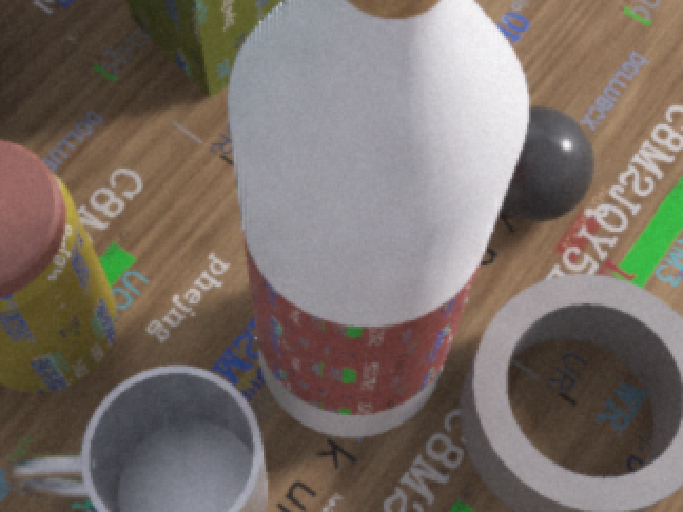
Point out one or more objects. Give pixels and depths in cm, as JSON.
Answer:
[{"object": "bottle", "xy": [372, 161], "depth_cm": 30.3}, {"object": "jar", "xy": [5, 264], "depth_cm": 42.0}, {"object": "mug", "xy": [165, 468], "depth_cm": 52.2}]

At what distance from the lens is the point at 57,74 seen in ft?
1.977

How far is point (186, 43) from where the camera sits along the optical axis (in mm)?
569

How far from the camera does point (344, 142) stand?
0.987 ft

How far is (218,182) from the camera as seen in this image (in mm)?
581

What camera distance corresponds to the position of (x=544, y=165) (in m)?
0.530
